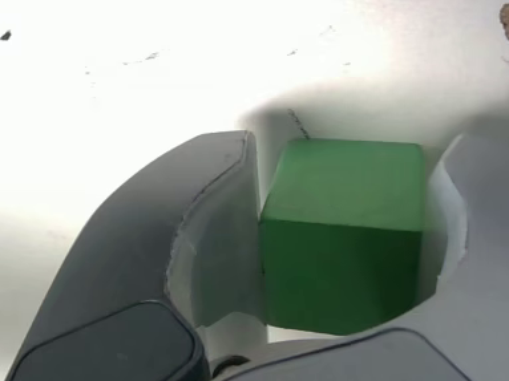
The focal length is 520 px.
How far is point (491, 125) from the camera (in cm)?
14.1
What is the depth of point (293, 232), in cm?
11.8
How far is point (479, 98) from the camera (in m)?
0.137
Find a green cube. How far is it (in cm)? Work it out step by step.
Position in the image: (342, 217)
Opposite edges: (261, 233), (421, 241)
Span in pixels = √((421 − 261)² + (241 − 233)²) = 160 px
Actual span ≈ 3.5 cm
Depth = focal length × actual span / span in pixels = 520 × 3.5 / 160 = 11.4 cm
